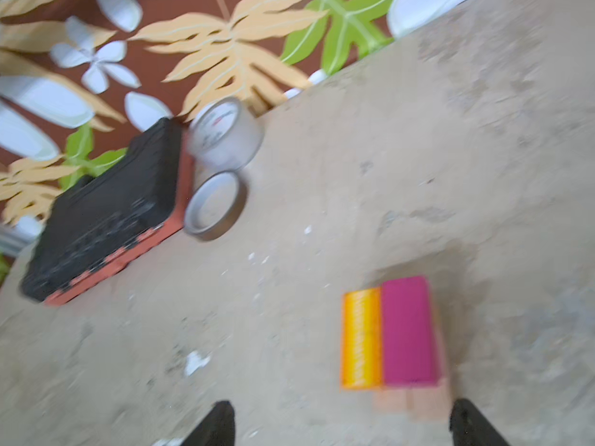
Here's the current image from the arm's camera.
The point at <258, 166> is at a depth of 436 millimeters.
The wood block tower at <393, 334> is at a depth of 186 millimeters.
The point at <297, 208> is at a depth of 356 millimeters.
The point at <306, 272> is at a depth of 306 millimeters.
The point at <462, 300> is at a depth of 214 millimeters.
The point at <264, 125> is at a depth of 478 millimeters.
